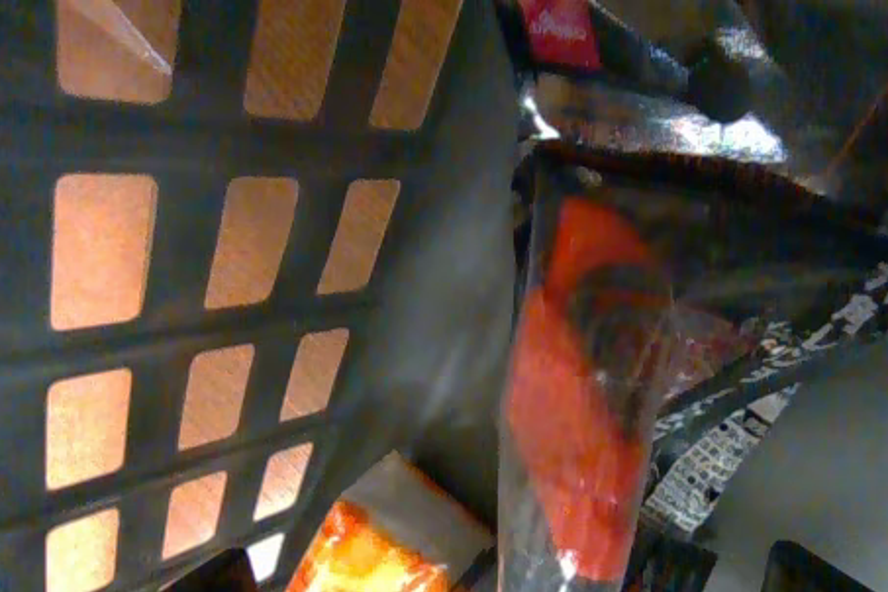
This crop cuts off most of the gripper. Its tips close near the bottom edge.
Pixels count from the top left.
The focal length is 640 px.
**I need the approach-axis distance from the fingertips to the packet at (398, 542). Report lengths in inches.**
about 1.5 in

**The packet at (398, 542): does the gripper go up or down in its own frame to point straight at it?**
down

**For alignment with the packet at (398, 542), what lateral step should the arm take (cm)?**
left by 2.5 cm

